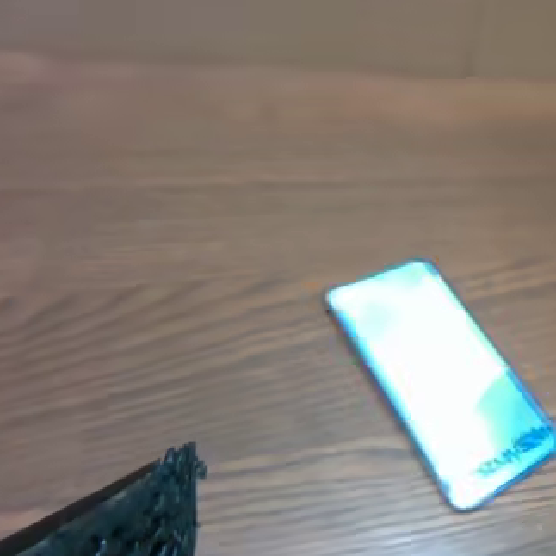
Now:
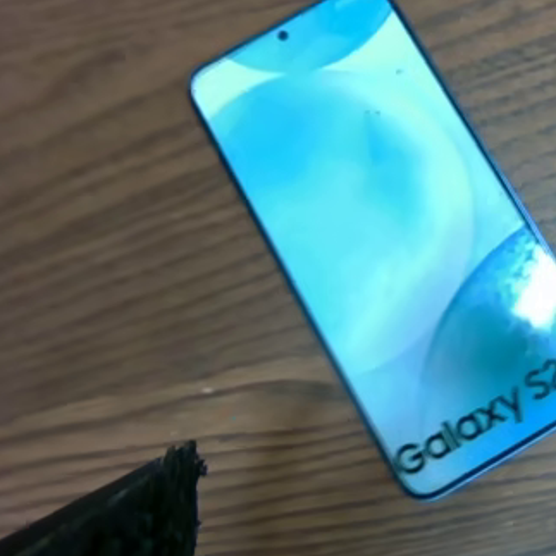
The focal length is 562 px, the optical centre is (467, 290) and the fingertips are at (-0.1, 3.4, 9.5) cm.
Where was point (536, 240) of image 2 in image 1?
[512, 378]
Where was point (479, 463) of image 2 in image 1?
[495, 488]
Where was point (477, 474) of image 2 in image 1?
[494, 495]
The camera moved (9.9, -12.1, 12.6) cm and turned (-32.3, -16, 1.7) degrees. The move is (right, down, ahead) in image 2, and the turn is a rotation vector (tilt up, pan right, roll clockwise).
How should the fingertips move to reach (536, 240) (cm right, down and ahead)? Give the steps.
Same point in image 1: (512, 378)
Lens distortion: small
With the camera's turn undone = (512, 378) rotated by (32.3, 16, -1.7) degrees = (691, 35)
Parallax in y = 35 - 240 = -205 px
Pixels from centre = 35 - 290 = -255 px
Depth = (focal length · move down - pixels from centre · move ahead) / parallax = (562 · (-12.1) - (-255) · 12.6) / (-205) = (-6800.2 - (-3213)) / (-205) = -3587.2 / (-205) = 17.5 cm
Right of the camera = (x - centre x) · depth / focal length = (536 - 467) · 17.5 / 562 = 2.1 cm
Down from the camera = (y - centre y) · depth / focal length = (240 - 290) · 17.5 / 562 = -1.6 cm
From the fingertips = (right, down, depth) - fingertips = (2.1, -1.6, 17.5) - (-0.1, 3.4, 9.5) = (2.2, -5.0, 8.0) cm
Between the fingers? no
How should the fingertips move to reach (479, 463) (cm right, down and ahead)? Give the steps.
Same point in image 1: (495, 488)
Lens distortion: small
With the camera's turn undone = (495, 488) rotated by (32.3, 16, -1.7) degrees = (661, 158)
Parallax in y = 158 - 463 = -305 px
Pixels from centre = 158 - 290 = -132 px
Depth = (focal length · move down - pixels from centre · move ahead) / parallax = (562 · (-12.1) - (-132) · 12.6) / (-305) = (-6800.2 - (-1663.2)) / (-305) = -5137 / (-305) = 16.8 cm
Right of the camera = (x - centre x) · depth / focal length = (479 - 467) · 16.8 / 562 = 0.4 cm
Down from the camera = (y - centre y) · depth / focal length = (463 - 290) · 16.8 / 562 = 5.2 cm
From the fingertips = (right, down, depth) - fingertips = (0.4, 5.2, 16.8) - (-0.1, 3.4, 9.5) = (0.5, 1.8, 7.3) cm
Between the fingers? no
